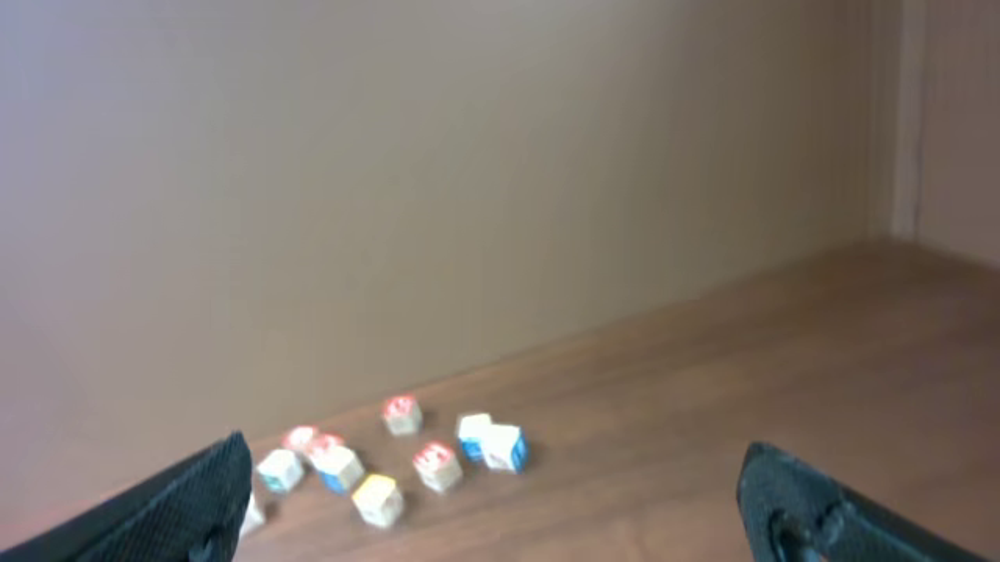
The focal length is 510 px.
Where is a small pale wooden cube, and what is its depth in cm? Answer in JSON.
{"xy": [377, 498], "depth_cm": 46.0}
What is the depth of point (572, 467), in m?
0.463
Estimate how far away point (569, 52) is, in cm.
53.6
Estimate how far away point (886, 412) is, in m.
0.416
